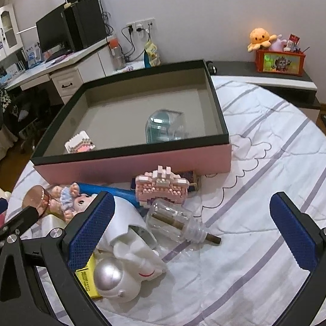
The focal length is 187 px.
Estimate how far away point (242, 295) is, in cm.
11.4
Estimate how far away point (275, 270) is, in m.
0.125
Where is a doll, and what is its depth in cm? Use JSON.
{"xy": [77, 200], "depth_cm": 16.8}
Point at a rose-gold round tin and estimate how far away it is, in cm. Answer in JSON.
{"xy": [36, 199], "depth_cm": 15.3}
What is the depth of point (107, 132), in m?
0.300
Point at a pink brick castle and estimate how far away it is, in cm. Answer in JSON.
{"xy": [164, 187], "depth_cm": 16.5}
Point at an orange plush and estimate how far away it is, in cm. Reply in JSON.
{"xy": [260, 38], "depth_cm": 98.2}
